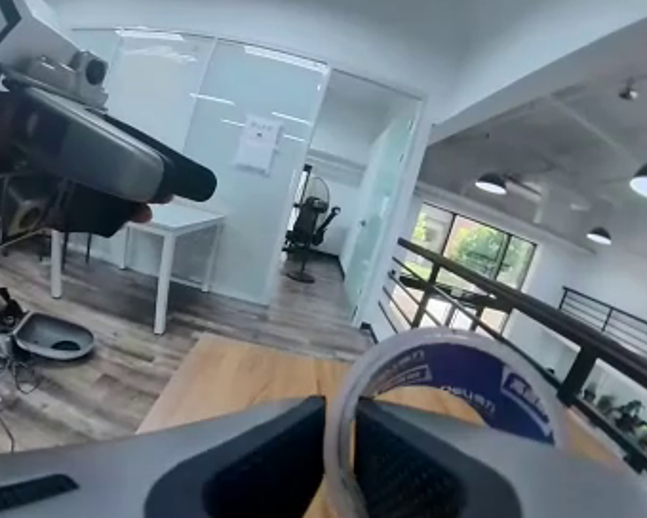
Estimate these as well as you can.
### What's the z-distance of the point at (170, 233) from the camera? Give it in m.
1.642

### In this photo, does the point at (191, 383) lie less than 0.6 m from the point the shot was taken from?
yes

